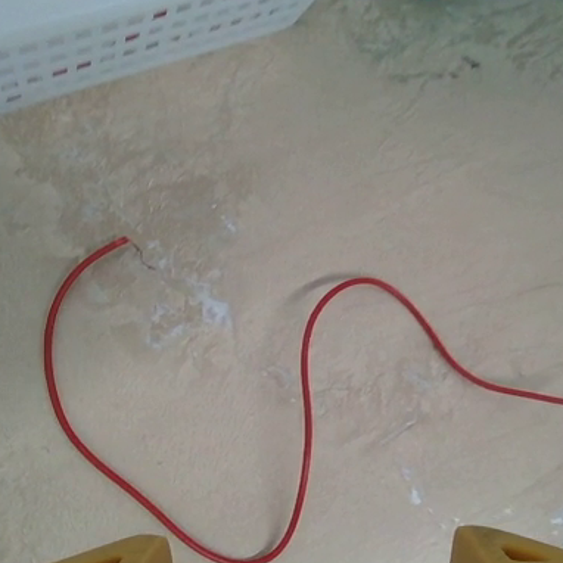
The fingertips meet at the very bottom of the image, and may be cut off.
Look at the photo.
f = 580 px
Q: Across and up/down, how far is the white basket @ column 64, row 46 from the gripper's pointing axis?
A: Left by 0.09 metres and up by 0.08 metres
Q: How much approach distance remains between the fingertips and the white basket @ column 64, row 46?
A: 0.17 metres
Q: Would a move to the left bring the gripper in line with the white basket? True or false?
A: True
